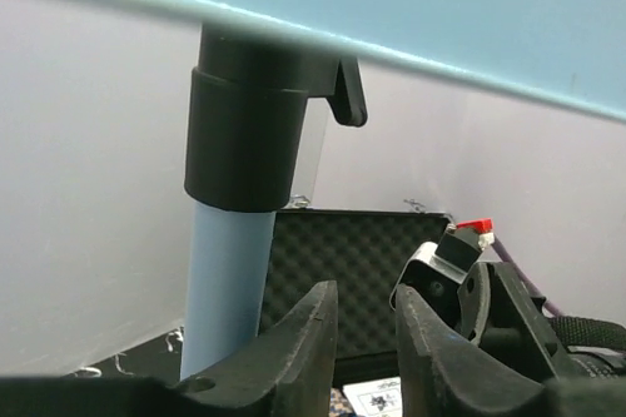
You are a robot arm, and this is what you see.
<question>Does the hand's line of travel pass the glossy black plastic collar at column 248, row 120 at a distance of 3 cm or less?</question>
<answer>no</answer>
